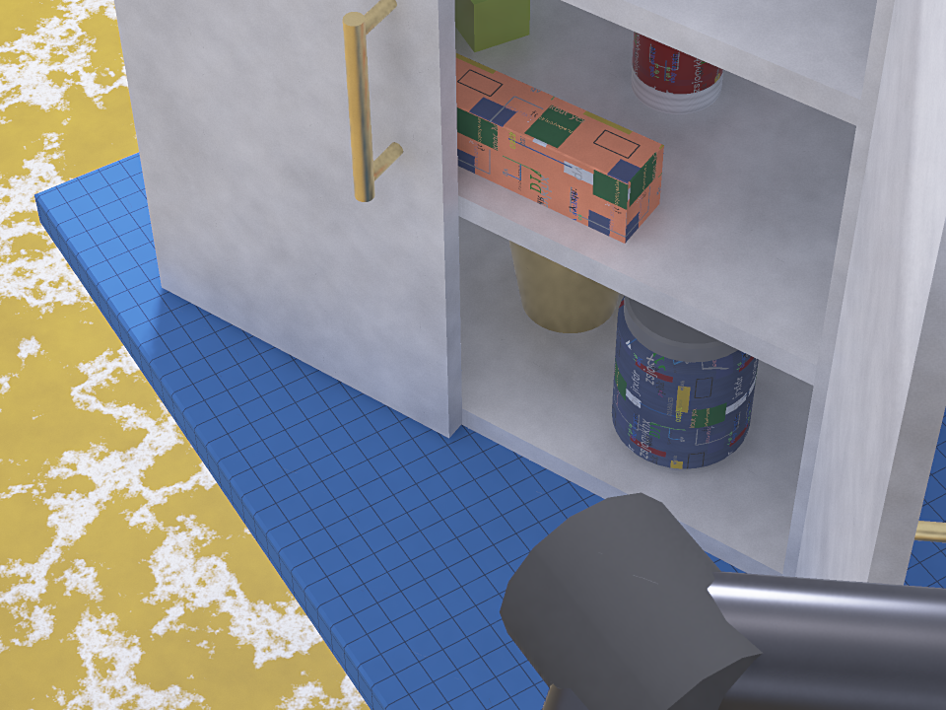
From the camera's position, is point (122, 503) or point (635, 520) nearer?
point (635, 520)

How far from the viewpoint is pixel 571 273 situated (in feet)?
4.323

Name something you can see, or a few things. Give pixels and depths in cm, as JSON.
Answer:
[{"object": "jar", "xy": [678, 390], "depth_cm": 124.1}]

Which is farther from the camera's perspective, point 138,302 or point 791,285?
point 138,302

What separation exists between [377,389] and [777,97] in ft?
0.978

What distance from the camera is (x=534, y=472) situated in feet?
4.330

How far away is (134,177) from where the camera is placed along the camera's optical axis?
148.8 centimetres

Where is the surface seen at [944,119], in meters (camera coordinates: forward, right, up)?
(0.736, 0.156, 0.078)

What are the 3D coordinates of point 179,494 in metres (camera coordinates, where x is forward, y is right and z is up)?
(2.187, -0.288, -0.137)

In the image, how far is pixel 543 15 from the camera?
4.252 ft

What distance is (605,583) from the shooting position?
27.25 inches

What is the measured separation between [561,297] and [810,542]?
0.847 feet

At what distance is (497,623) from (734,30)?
0.395m

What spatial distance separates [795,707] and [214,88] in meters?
0.664

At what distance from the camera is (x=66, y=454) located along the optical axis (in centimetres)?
222.2

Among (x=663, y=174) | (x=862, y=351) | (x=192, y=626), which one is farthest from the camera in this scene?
(x=192, y=626)

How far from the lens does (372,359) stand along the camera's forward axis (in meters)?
1.326

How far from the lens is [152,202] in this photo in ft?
4.452
